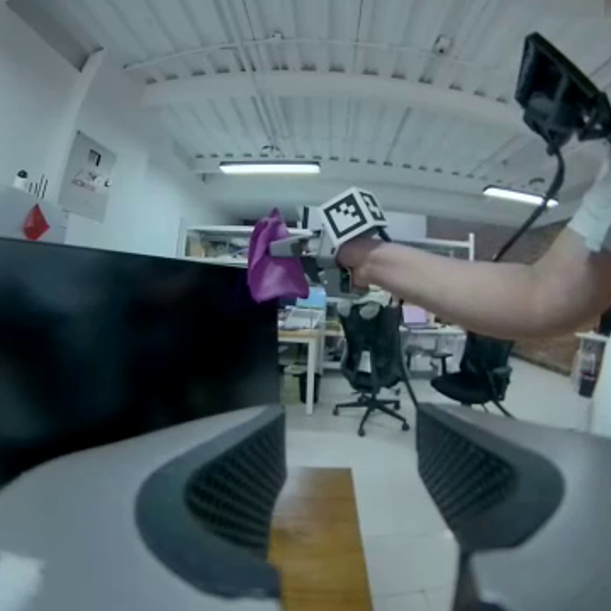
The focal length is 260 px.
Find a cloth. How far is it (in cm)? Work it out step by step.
Position in the image: (275, 265)
Endpoints: (257, 223), (283, 301)
Size in the image = √((283 - 257)² + (301 - 223)²) = 82 px
True size ≈ 13.8 cm
Distance from the camera = focal length × true size / size in the image = 260 × 13.8 / 82 = 43.8 cm
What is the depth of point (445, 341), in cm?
267.5
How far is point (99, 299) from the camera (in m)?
0.196
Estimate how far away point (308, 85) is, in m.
1.655
